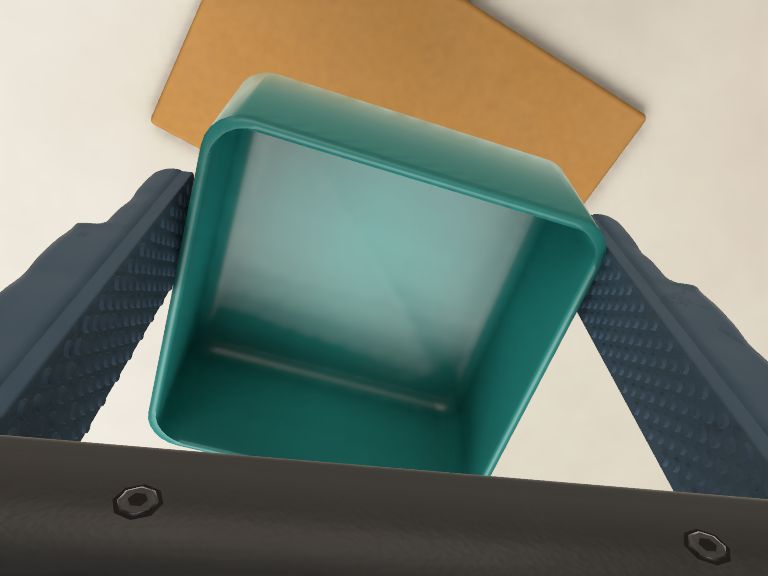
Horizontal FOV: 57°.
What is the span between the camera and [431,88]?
1.161ft

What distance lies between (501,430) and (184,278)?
101mm

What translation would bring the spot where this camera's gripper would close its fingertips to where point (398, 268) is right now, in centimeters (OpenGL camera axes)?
(0.4, -1.0, -2.7)

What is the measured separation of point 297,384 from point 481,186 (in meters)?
0.111

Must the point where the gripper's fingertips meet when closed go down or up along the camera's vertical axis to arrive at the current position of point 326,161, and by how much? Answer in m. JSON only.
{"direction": "up", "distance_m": 0.022}

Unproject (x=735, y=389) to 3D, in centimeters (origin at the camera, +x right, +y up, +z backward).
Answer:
(6.2, -1.8, -12.4)

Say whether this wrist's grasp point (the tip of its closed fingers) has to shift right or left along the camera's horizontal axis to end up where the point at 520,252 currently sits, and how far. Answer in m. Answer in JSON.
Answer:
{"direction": "right", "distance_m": 0.044}

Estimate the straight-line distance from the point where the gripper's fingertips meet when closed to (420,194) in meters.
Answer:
0.022

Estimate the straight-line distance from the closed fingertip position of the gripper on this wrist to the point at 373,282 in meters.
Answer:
0.034

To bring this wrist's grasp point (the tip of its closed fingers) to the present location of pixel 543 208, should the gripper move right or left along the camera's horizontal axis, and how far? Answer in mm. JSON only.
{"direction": "right", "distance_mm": 39}

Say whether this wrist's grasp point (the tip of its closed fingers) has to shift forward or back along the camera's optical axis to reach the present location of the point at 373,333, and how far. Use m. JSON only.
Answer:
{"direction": "forward", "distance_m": 0.040}

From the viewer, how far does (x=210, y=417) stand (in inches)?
8.75

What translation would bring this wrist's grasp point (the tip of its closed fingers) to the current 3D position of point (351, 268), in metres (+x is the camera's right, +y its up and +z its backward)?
(-0.011, -0.010, -0.027)

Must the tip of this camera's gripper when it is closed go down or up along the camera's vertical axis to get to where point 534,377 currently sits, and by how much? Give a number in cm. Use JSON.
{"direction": "down", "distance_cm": 4.2}

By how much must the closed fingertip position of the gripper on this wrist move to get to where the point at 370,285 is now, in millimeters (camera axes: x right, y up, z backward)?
(-5, -16, -31)

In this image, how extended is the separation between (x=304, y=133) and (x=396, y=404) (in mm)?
123

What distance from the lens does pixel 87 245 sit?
14.6 cm

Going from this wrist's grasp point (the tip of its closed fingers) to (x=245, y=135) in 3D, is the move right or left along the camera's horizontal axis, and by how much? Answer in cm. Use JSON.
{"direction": "left", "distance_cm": 4.2}

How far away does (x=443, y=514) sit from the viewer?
7.4cm

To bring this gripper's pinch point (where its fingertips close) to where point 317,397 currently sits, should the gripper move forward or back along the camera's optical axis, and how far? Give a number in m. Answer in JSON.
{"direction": "forward", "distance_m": 0.039}
